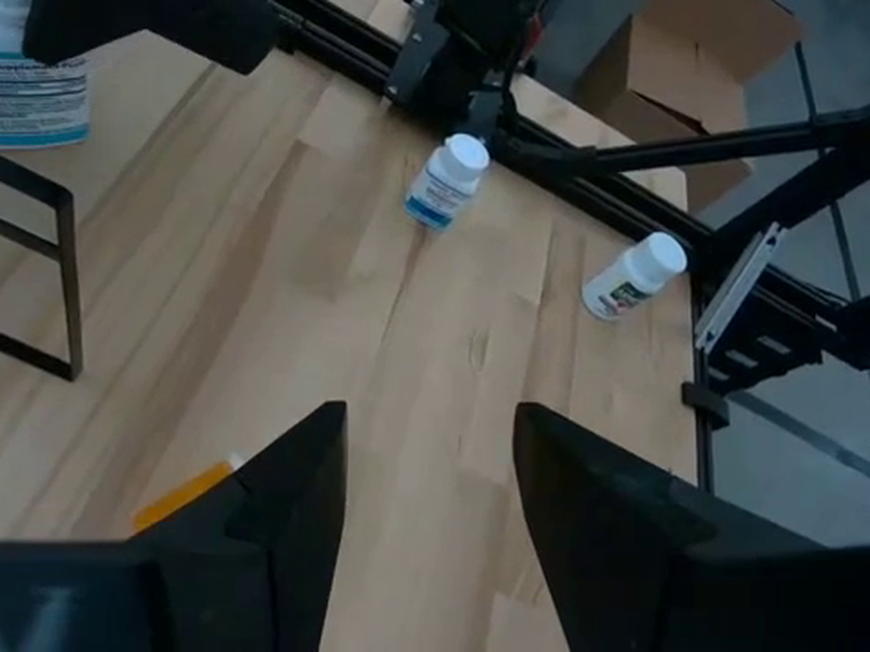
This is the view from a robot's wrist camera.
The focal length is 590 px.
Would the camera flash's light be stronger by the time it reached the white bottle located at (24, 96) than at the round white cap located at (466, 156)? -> yes
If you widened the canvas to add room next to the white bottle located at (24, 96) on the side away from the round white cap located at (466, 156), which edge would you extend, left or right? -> left
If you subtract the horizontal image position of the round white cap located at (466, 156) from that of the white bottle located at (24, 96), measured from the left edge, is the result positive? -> no
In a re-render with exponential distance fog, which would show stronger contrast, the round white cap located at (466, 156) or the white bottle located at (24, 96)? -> the white bottle
